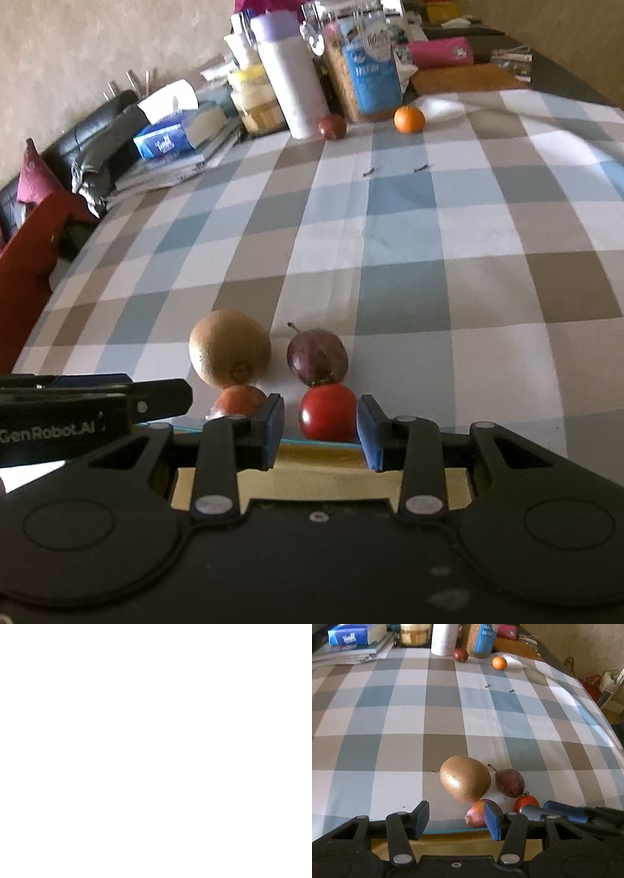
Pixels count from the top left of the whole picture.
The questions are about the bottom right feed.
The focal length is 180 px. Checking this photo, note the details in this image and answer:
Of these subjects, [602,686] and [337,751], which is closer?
[337,751]

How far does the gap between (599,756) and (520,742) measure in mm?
216

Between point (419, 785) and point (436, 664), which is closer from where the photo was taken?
point (419, 785)

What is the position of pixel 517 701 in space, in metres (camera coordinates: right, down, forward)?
(0.106, -0.107, 0.373)

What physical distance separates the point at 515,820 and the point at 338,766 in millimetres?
240

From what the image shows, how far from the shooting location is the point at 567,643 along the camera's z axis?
4.781ft

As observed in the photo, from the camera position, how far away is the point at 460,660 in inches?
16.52

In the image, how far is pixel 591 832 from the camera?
0.339 ft

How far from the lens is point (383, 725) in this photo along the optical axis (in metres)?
0.27

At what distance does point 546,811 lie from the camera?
0.511 feet

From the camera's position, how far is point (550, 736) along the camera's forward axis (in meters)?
0.33

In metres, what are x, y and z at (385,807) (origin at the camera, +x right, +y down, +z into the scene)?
(-0.098, 0.067, 0.196)

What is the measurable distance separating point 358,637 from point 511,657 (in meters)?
0.45

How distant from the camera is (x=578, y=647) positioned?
1.48m

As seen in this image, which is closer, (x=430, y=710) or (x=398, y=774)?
(x=398, y=774)

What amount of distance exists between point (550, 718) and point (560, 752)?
93 mm

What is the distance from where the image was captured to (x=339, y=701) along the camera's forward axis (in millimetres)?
282

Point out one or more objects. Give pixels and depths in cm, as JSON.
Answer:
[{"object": "orange", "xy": [499, 662], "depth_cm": 42.5}, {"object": "white bottle", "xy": [444, 629], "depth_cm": 37.6}, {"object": "tissue box", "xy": [349, 636], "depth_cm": 36.7}]
